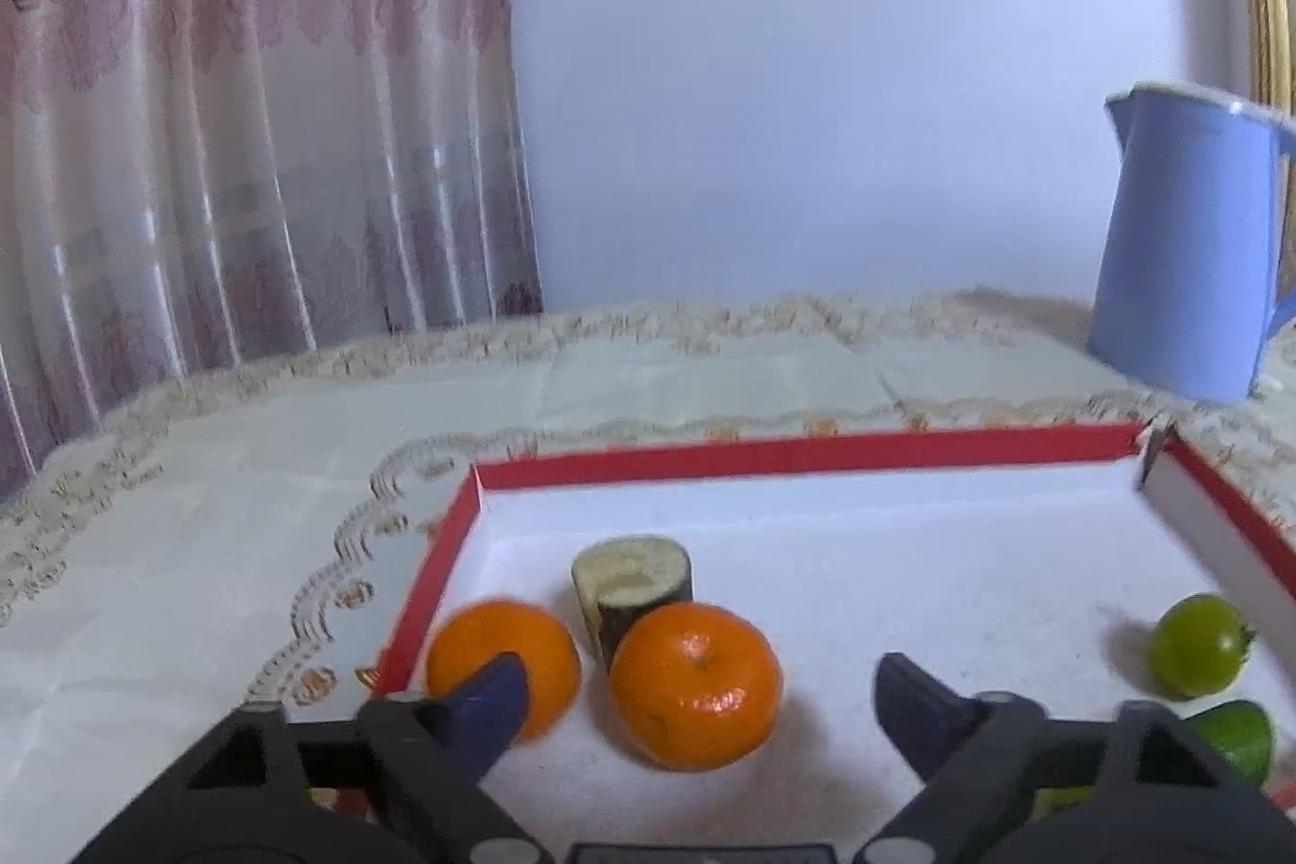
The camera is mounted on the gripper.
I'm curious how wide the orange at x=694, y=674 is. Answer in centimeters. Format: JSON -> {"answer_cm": 4.2}
